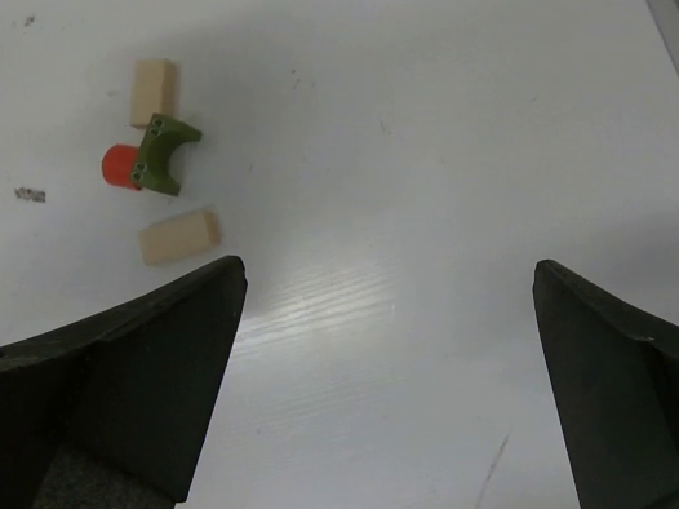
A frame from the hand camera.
(1) Does the pale tan block at (181, 237) have a width below 0.76 inches? (yes/no)
Solution: no
(2) Keeping the camera still, which direction would the green block at (167, 133) have to move to be centred left-to-right in the image? Answer left or right.
Solution: right
(3) Relative to the pale tan block at (181, 237), how far left/right, up/down and forward/back is the green block at (167, 133), using the camera's directions? Give it in inches. Use signs: + is right and down and forward.
Solution: [-0.4, -3.3, 0.0]
